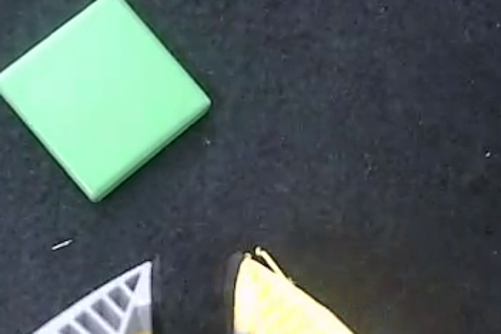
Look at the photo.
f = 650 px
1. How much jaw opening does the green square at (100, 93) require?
34 mm
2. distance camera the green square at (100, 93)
139 mm
